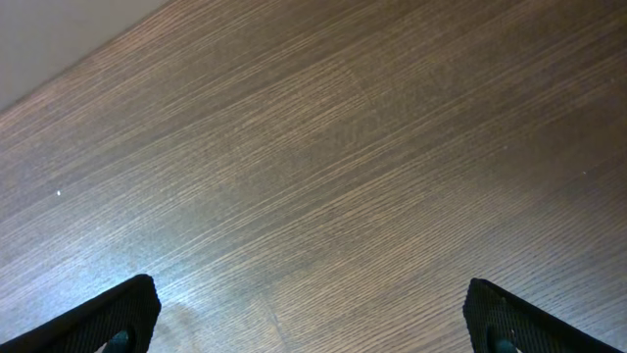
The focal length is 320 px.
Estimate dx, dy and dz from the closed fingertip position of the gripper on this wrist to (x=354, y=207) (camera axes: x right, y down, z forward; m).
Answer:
(0.038, -0.007, 0.184)

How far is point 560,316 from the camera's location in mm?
256

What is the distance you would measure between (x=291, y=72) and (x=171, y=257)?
20.3cm

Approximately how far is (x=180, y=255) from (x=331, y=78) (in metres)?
0.21

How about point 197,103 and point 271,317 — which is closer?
point 271,317

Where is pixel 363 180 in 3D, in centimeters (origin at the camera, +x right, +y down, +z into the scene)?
(4.7, 0.5, 28.0)

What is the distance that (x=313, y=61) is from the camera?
29.5 cm

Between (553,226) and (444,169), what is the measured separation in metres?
0.10

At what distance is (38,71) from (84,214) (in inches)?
5.83

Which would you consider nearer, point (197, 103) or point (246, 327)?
point (246, 327)

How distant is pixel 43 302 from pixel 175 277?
13.3 centimetres

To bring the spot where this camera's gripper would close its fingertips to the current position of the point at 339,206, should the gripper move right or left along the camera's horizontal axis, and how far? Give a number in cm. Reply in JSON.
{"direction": "right", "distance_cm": 2.6}

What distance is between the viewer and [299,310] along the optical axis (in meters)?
0.28

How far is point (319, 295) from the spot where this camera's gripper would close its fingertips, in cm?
19.3

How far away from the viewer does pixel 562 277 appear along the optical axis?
0.26 meters

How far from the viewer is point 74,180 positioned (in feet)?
1.01

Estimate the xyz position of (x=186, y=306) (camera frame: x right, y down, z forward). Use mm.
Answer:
(-112, 118, 285)

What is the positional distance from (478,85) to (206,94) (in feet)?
0.82

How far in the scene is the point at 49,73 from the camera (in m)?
0.32

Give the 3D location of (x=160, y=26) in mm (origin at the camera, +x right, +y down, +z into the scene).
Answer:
(-149, -147, 313)

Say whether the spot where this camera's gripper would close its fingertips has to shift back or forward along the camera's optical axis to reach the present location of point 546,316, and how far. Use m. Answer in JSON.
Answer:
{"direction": "back", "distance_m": 0.026}

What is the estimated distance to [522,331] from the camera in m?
0.07

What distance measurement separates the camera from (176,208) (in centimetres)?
29.4

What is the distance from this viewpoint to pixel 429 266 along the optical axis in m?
0.27

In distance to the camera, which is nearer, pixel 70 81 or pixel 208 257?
pixel 208 257
